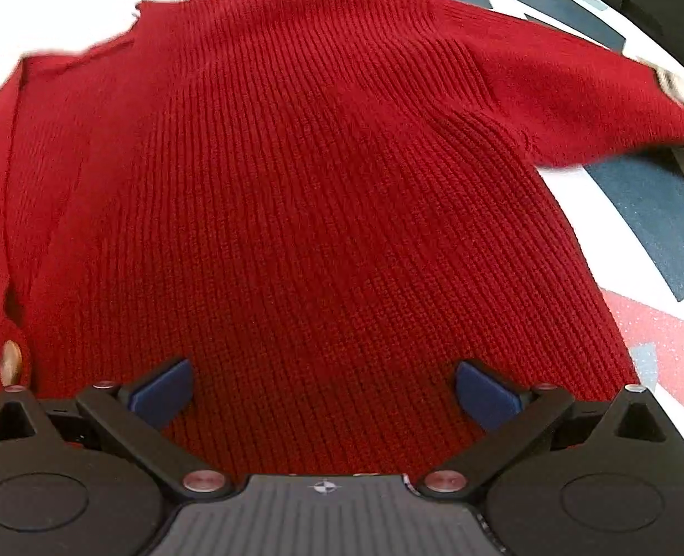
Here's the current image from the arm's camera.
What depth would a depth sensor at the camera report for pixel column 385, row 364?
Roughly 15.3cm.
Quick one: pixel column 664, row 223 or pixel column 60, row 35, which is farther out from the camera?
Pixel column 60, row 35.
Report the depth value at pixel column 506, row 85.
Roughly 21.5cm.
I'd like the distance from the camera to pixel column 418, row 318.
Roughly 16.0cm.
How far away does pixel column 663, row 274 sit from the point where this was shot?
Roughly 17.9cm.
